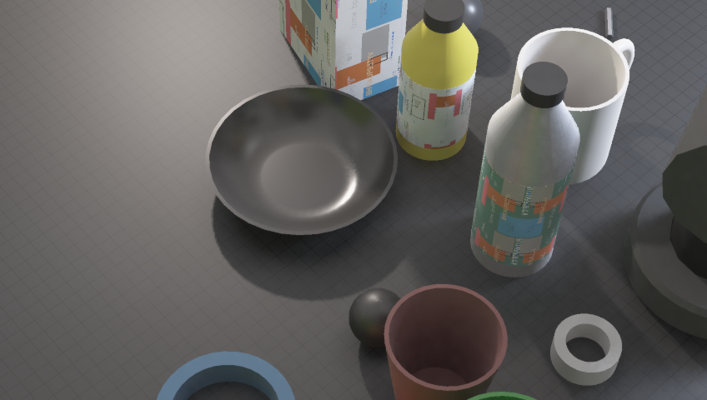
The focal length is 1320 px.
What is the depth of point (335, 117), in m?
1.080
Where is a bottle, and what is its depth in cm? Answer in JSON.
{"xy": [436, 82], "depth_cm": 99.7}
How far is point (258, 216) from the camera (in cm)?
102.0
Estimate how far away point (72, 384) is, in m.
0.944
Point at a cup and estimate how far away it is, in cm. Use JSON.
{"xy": [443, 343], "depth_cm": 93.4}
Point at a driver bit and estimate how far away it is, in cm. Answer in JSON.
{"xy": [609, 23], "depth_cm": 116.1}
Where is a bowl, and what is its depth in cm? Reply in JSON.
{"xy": [301, 159], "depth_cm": 106.5}
